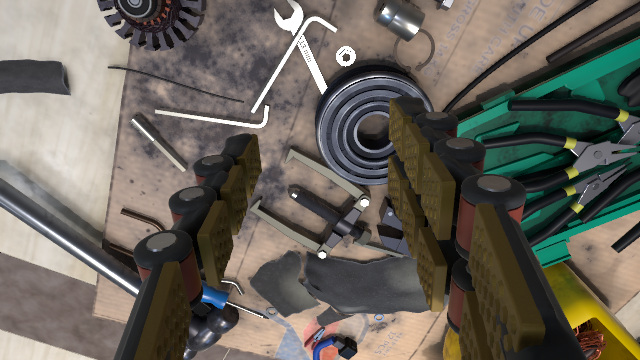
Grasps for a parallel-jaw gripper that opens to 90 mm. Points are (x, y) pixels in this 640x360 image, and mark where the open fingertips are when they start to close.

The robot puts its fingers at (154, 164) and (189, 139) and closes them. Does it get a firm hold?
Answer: Yes

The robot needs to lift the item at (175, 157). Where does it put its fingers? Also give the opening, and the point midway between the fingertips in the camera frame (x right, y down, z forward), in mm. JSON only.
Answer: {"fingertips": [[153, 150], [172, 134]], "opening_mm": 31, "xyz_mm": [-170, -41, 458]}

